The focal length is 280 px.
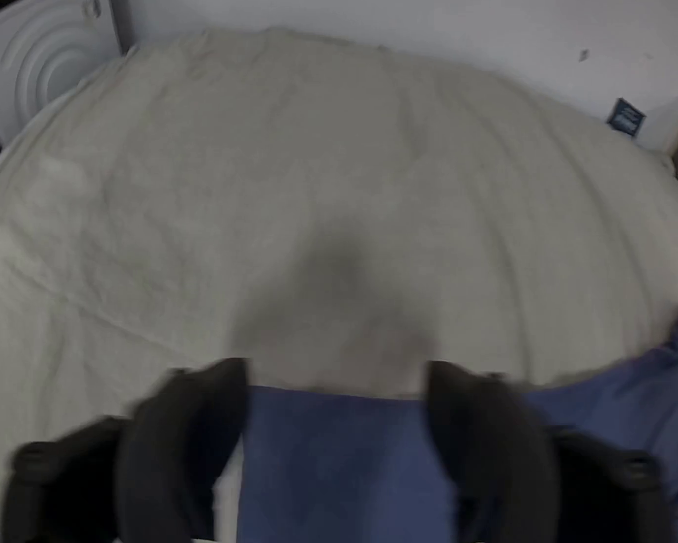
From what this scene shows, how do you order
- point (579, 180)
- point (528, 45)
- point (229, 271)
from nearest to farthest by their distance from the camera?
point (229, 271), point (579, 180), point (528, 45)

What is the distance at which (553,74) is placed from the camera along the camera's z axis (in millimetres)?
553

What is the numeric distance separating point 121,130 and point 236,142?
198 mm

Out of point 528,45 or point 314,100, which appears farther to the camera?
point 528,45

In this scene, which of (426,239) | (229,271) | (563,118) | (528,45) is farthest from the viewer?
(528,45)

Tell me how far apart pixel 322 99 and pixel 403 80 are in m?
0.194

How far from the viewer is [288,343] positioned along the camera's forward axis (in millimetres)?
174

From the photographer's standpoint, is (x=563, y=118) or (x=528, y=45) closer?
(x=563, y=118)

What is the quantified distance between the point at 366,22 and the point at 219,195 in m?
0.762

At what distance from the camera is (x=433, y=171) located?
0.888 feet

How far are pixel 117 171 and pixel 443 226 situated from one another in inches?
13.73

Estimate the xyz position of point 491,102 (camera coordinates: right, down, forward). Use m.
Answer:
(0.299, -0.318, 0.421)

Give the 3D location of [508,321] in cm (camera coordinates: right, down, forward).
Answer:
(13.0, 4.2, 19.1)

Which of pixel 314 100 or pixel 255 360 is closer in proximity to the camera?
pixel 255 360

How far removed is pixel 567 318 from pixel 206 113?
46.7 cm

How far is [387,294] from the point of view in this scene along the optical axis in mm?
196

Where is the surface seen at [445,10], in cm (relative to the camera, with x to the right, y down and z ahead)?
(30.2, -71.2, 50.4)

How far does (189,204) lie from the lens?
0.222m

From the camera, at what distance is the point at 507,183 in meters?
0.277

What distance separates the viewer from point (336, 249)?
21.1 centimetres

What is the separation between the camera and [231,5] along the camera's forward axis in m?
0.568

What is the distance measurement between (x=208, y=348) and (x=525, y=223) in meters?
0.303

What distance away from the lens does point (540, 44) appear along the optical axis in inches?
19.38
